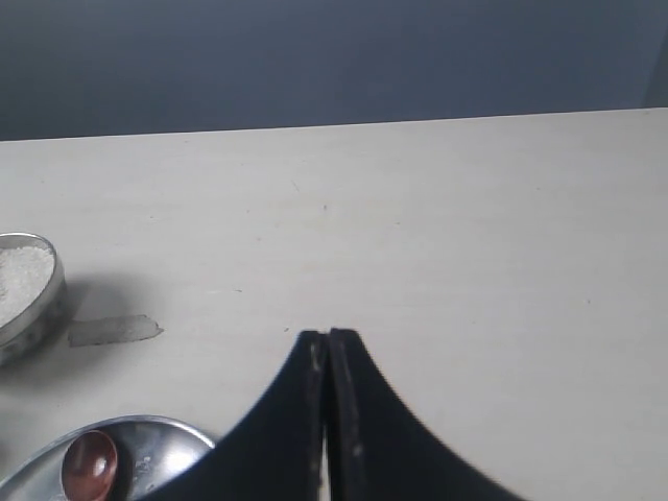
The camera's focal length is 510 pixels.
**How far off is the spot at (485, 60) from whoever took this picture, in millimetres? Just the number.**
928

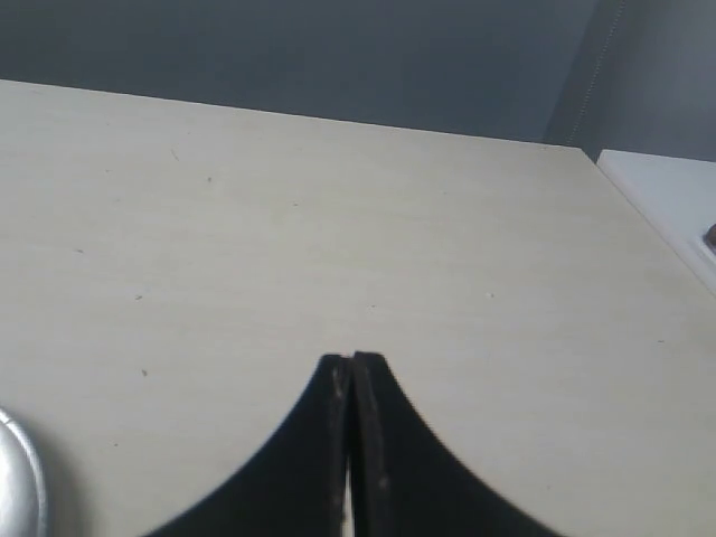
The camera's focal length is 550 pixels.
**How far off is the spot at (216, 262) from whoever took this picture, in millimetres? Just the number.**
419

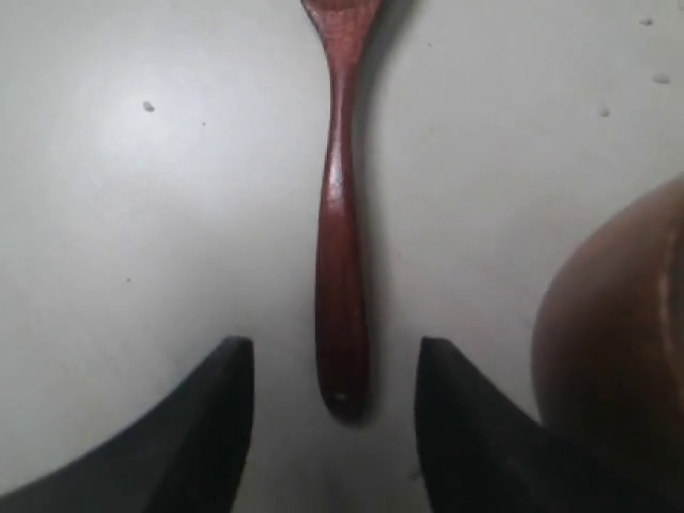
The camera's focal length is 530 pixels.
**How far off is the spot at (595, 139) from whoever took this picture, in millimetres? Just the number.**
157

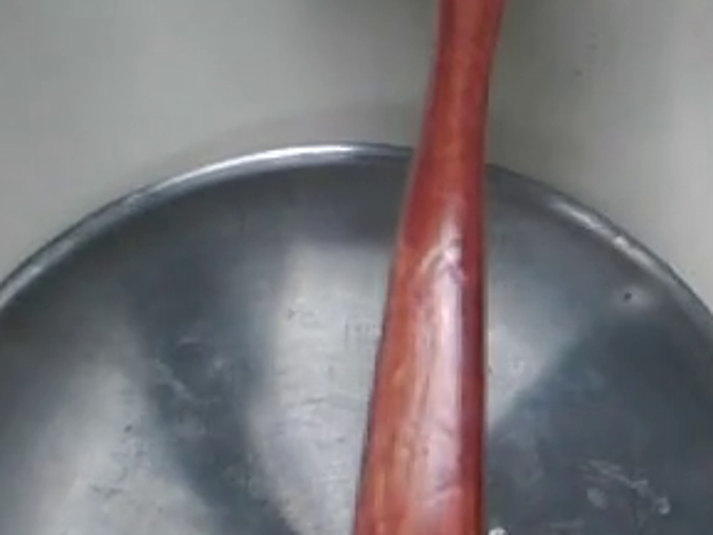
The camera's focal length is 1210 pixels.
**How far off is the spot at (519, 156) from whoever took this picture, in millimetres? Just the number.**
264

